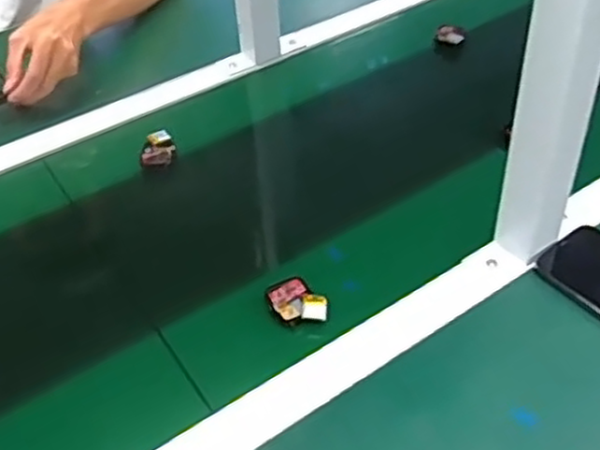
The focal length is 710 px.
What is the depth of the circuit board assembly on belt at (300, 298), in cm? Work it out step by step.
Edge pixels: (266, 301), (327, 301)
Real size ≈ 5.2 cm
Apparent size = 327 − 266 = 61 px
Depth = focal length × real size ÷ apparent size = 710 × 5.2 ÷ 61 = 60.5 cm
